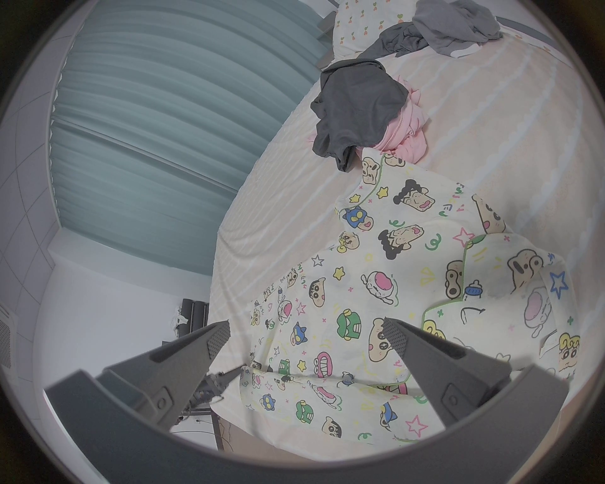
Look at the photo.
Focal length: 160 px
(1) Need the closer of the point at <170, 352> and the point at <299, 159> to the camera.
Solution: point at <170, 352>
(2) Need the closer of the point at <398, 143> and the point at <216, 250> to the camera.
Solution: point at <398, 143>
(3) Need the closer of the point at <308, 105> and the point at <230, 120> to the camera.
Solution: point at <308, 105>
(4) Guess how far the point at <219, 256> is from the lens. Use centimetres. Leave out the unit.
Solution: 107.1
(5) Tell me the distance between the point at <398, 143> and the point at <308, 105>. Use centimetres. Leave out the unit.
Solution: 74.2
